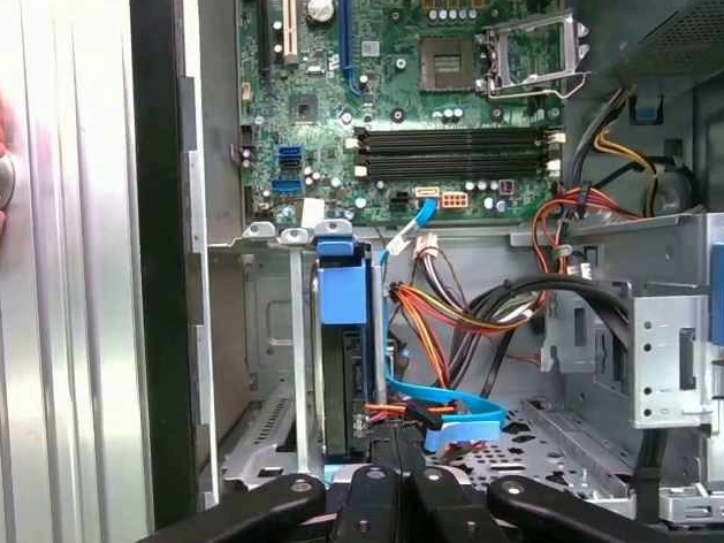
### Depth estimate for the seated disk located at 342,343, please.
about 21cm

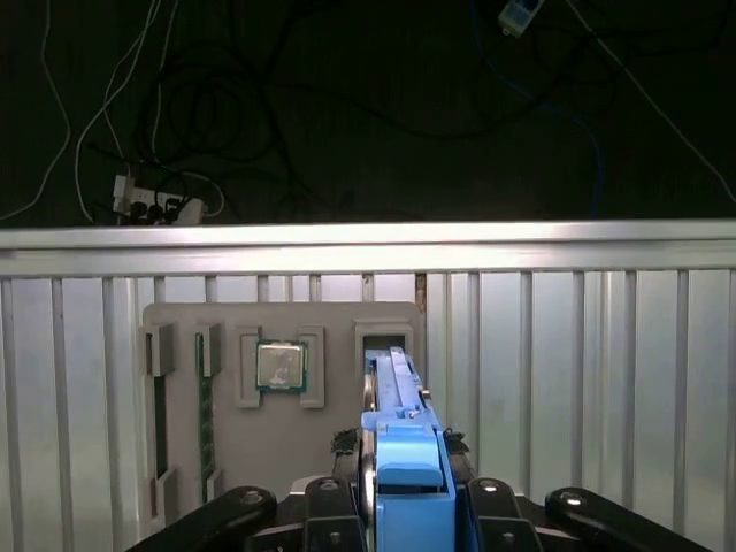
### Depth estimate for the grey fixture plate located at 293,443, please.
about 34cm

